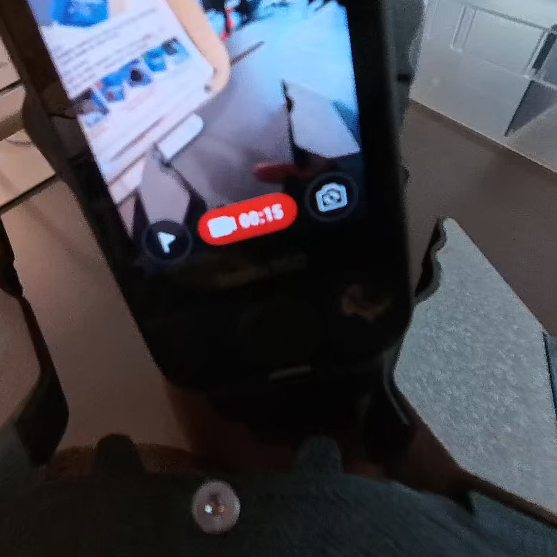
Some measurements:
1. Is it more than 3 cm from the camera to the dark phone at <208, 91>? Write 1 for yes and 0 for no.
1
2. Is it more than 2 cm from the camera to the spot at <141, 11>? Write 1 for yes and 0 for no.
1
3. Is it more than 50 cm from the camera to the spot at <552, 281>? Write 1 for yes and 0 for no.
0
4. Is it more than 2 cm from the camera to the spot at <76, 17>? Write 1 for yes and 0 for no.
1
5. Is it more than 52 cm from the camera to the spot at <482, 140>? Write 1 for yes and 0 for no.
0
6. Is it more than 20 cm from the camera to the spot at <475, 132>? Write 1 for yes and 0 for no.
1
